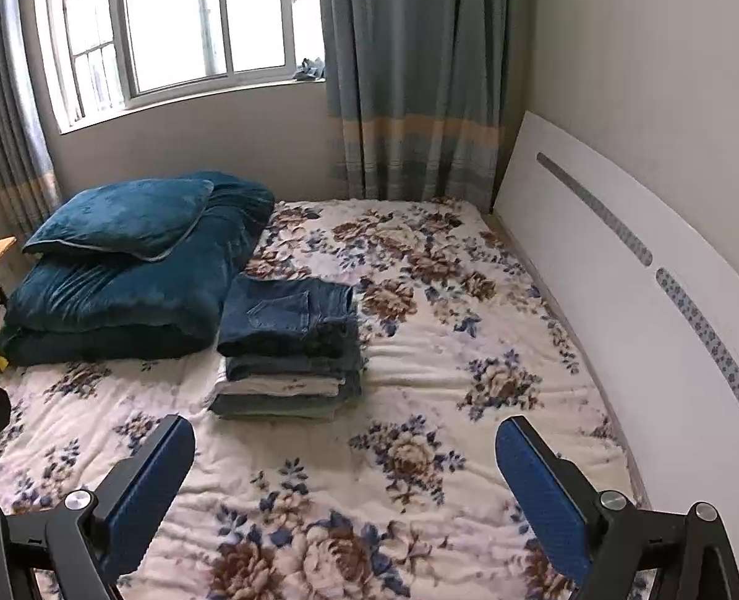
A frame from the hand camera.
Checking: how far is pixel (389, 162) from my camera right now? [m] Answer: 1.54
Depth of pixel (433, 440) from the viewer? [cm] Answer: 74
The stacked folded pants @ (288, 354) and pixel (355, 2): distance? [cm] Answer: 126
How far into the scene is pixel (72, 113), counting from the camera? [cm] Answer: 135
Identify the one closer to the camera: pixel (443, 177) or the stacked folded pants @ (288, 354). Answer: stacked folded pants @ (288, 354)
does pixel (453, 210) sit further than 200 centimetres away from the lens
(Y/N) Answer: N.
